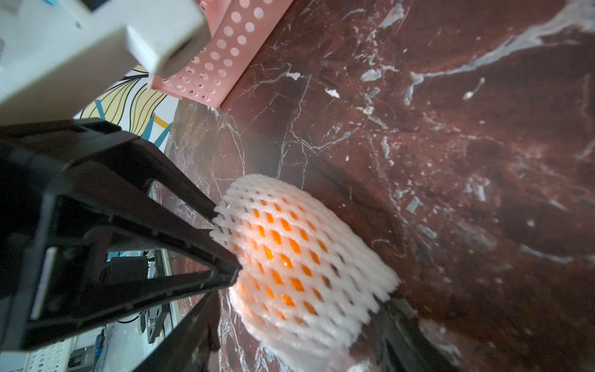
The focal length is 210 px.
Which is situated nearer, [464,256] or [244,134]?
[464,256]

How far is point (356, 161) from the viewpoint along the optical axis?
4.80 inches

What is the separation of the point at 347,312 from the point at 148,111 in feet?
2.071

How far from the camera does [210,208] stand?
0.134m

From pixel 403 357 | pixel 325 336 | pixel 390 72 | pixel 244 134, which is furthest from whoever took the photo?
pixel 244 134

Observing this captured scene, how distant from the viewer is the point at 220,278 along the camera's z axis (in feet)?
0.348

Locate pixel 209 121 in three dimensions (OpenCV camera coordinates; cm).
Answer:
(-12.6, -8.8, 31.6)

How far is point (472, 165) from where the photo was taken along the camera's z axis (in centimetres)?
8.4

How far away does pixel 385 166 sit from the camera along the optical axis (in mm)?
109

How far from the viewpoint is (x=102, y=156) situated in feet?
0.306

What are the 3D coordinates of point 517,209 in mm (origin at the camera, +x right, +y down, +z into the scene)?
(79, 8, 73)

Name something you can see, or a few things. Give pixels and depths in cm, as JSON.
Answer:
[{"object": "netted orange", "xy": [289, 258], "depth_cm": 9.6}]

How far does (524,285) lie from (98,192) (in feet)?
0.481

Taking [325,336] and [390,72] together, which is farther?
[390,72]

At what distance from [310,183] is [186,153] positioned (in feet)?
1.012

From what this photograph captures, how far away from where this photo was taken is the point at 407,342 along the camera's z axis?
0.065 metres

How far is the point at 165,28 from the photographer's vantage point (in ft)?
0.261

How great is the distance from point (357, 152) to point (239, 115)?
0.546 feet
